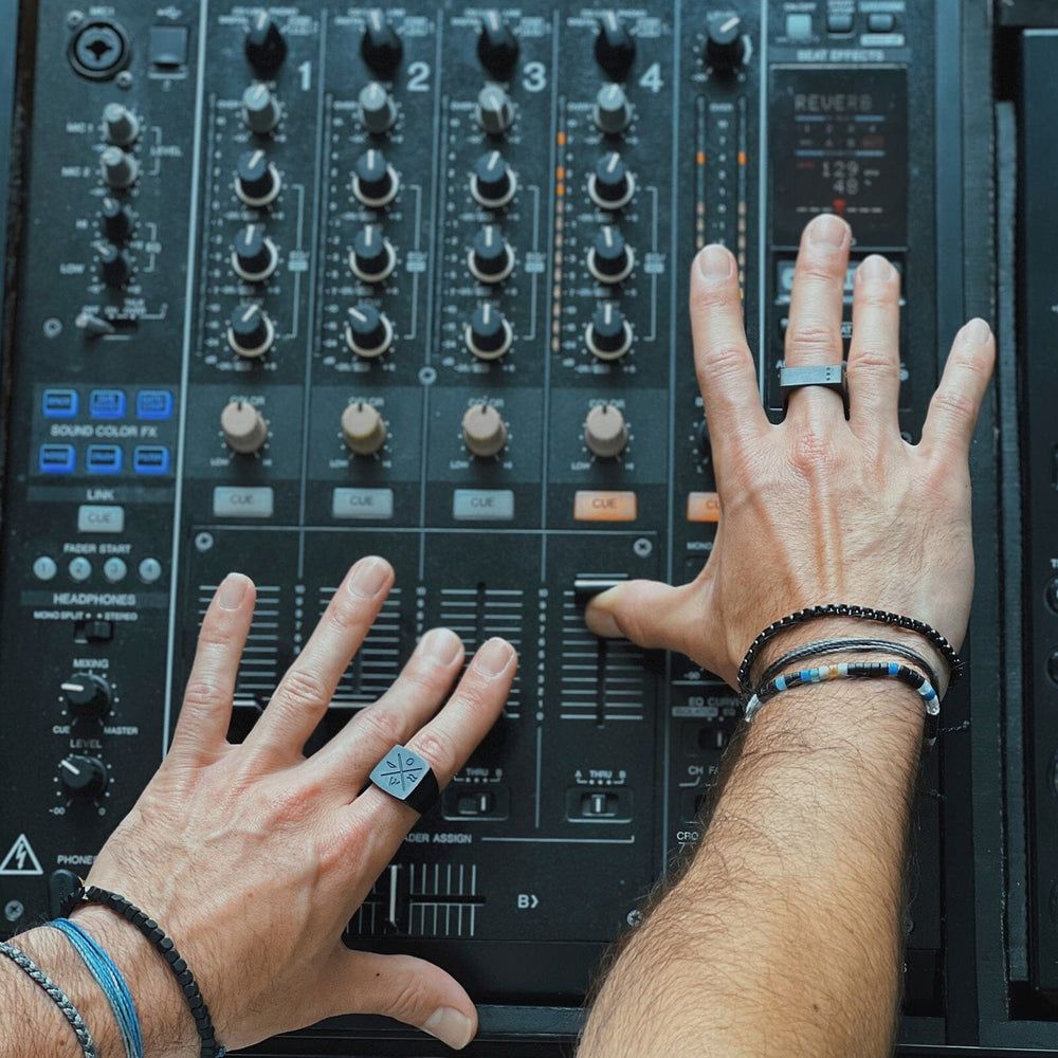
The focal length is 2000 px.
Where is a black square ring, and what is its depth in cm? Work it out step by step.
Position in the image: (406, 779)
Opposite edges: (382, 758), (435, 802)
Size in the image = sqrt((435 - 382)**2 + (802 - 758)**2) = 69 px
True size ~ 2.2 cm
Depth = focal length * true size / size in the image = 2000 * 2.2 / 69 = 63.8 cm
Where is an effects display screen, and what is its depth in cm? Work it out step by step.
Position in the image: (839, 151)
Opposite edges: (831, 67), (860, 244)
Size in the image = sqrt((860 - 831)**2 + (244 - 67)**2) = 179 px
True size ~ 6.4 cm
Depth = focal length * true size / size in the image = 2000 * 6.4 / 179 = 71.5 cm
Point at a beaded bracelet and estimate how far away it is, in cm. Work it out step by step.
Position in the image: (846, 613)
Opposite edges: (753, 640), (940, 634)
Size in the image = sqrt((940 - 753)**2 + (640 - 634)**2) = 187 px
True size ~ 5.7 cm
Depth = focal length * true size / size in the image = 2000 * 5.7 / 187 = 61.0 cm
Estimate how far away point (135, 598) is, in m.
0.695
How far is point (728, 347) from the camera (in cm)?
65.8
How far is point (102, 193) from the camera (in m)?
0.721
